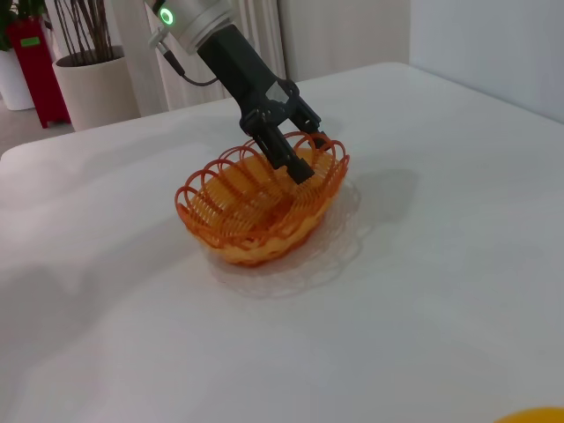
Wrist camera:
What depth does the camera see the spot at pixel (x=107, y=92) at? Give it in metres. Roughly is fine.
2.01 m.
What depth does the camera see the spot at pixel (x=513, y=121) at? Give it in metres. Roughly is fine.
0.61 m.
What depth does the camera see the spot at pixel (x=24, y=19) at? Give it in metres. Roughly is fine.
2.38 m.
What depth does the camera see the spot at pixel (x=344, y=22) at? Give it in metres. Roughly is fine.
1.45 m.
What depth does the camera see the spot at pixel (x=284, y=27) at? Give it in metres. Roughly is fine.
1.93 m.
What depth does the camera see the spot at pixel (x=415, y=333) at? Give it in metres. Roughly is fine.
0.34 m.
